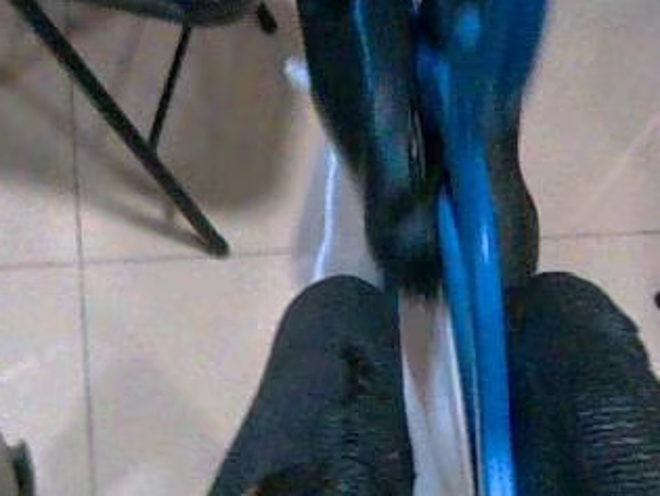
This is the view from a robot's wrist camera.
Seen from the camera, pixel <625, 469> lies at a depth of 6.0cm.
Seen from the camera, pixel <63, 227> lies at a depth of 103.5cm.
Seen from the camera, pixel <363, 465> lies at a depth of 6.3cm.
